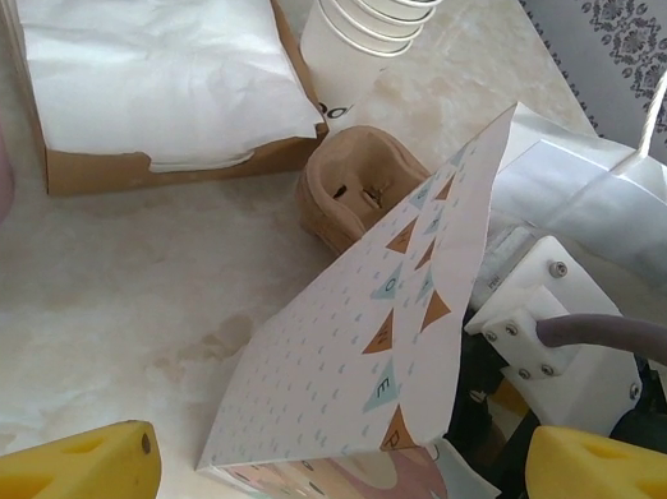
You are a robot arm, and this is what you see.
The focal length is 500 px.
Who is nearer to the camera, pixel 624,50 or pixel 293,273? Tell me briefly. Pretty sure it's pixel 293,273.
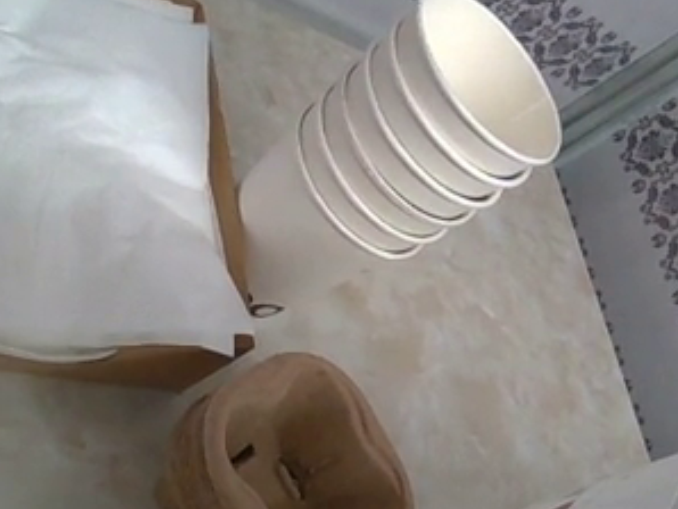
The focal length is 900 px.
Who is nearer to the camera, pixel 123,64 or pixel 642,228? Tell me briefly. Pretty sure it's pixel 123,64.
